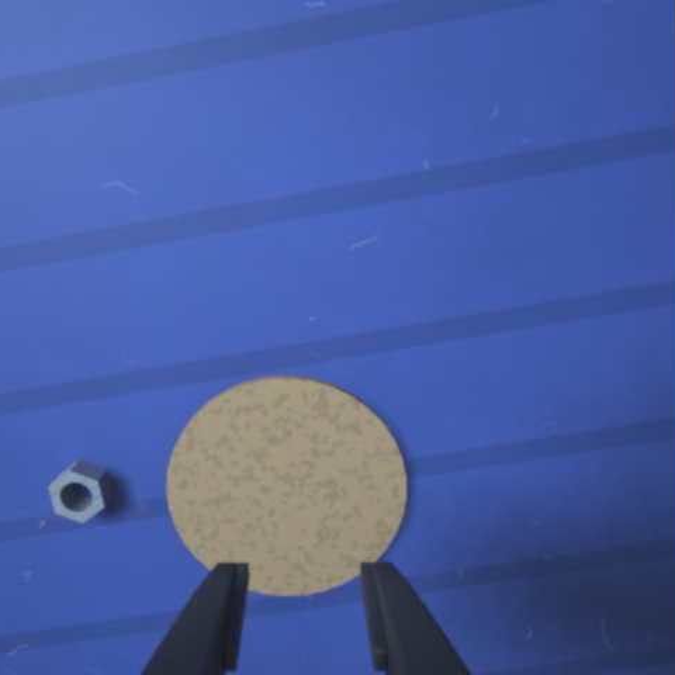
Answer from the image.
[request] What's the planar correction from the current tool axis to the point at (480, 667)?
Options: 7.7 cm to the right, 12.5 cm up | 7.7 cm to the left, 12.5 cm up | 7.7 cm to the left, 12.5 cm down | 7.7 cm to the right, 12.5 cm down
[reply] 7.7 cm to the right, 12.5 cm down
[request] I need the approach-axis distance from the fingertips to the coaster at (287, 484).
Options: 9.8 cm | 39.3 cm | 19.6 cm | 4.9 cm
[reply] 9.8 cm
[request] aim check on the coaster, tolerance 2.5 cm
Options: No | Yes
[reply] No
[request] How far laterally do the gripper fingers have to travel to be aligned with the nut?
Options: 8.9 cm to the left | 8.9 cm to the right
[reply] 8.9 cm to the left
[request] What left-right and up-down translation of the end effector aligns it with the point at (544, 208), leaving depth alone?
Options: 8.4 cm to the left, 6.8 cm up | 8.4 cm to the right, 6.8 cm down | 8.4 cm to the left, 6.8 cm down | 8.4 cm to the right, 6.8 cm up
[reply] 8.4 cm to the right, 6.8 cm up
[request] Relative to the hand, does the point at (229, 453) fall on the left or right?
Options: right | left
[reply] left
